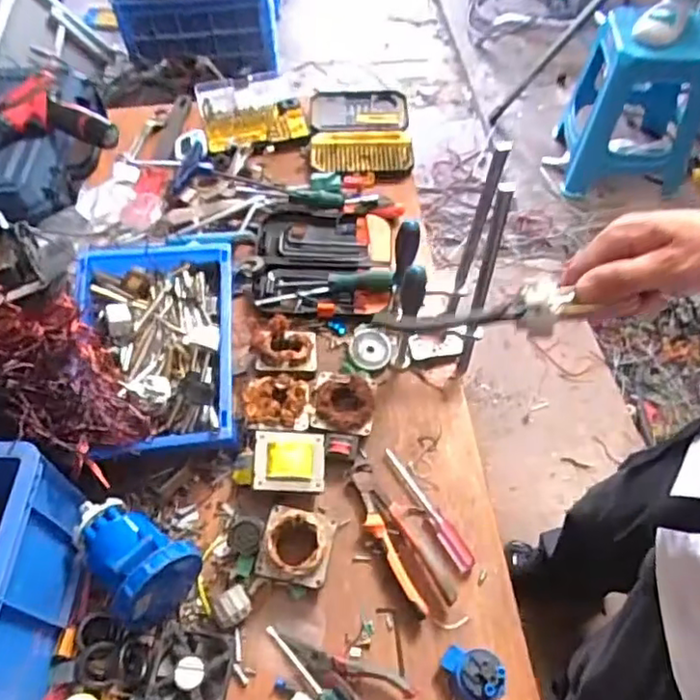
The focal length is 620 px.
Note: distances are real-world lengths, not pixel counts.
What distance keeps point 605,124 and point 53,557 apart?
2.177 metres

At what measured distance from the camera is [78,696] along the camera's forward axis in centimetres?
64.8

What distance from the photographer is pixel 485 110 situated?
2.600 meters

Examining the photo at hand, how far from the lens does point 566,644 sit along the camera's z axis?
49.99 inches

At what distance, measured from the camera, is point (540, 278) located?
6.583 feet

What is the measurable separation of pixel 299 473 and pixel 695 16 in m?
2.245

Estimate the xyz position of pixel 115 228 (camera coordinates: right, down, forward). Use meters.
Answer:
(-0.391, -0.201, 1.030)

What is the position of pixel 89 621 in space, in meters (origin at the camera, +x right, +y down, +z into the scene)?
(-0.293, 0.305, 0.695)

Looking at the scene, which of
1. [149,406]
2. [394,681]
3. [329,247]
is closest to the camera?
[394,681]

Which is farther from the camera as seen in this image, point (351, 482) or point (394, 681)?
point (351, 482)

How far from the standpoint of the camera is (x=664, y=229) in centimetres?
37.8

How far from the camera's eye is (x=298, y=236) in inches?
40.73

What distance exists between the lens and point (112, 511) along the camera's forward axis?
2.326ft

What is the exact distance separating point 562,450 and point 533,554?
348 mm

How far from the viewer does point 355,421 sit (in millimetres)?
817

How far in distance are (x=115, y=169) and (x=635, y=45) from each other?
66.93 inches

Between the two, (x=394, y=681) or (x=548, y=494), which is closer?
(x=394, y=681)

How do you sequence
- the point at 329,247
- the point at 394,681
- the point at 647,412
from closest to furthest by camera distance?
the point at 394,681 → the point at 329,247 → the point at 647,412

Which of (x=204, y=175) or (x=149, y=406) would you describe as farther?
(x=204, y=175)

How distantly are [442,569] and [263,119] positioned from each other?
91.1cm

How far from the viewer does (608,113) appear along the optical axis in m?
2.128

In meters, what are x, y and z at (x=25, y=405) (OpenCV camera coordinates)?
(-0.348, 0.060, 0.664)

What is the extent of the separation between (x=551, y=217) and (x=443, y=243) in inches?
15.35
